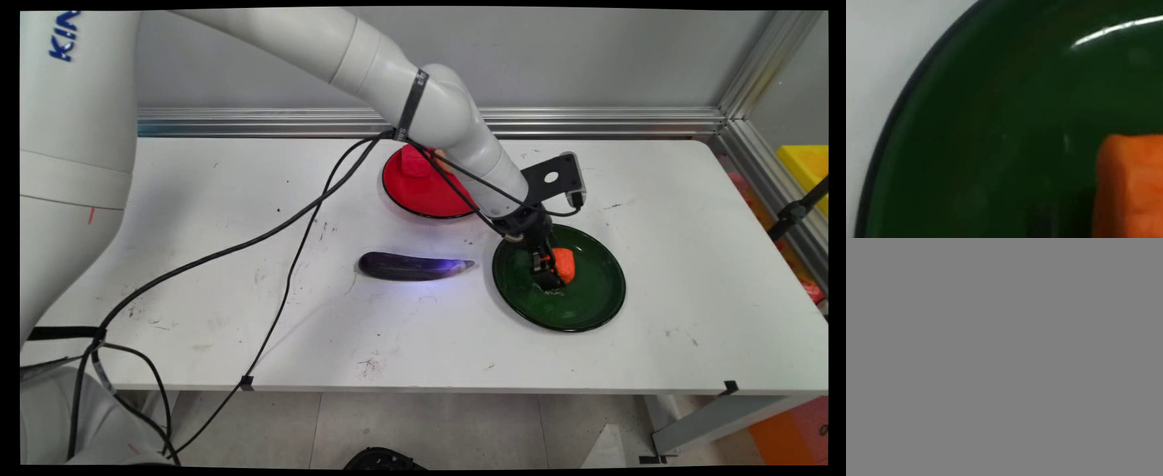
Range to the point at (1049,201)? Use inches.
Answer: The scene depth at the point at (1049,201) is 8.7 in.
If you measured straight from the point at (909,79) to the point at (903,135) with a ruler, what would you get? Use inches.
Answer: The vector from the point at (909,79) to the point at (903,135) has a length of 0.9 in.
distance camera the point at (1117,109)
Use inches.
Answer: The z-distance from the camera to the point at (1117,109) is 9.0 in.
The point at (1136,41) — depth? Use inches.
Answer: From the viewpoint of this photo, the point at (1136,41) is 9.3 in away.
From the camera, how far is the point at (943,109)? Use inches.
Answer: The estimated depth of the point at (943,109) from the camera is 8.7 in.
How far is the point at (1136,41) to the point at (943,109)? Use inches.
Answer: Straight-line distance, the point at (1136,41) to the point at (943,109): 2.9 in.
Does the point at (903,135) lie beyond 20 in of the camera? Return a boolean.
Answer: False
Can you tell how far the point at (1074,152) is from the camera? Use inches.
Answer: The range from the camera to the point at (1074,152) is 8.9 in.
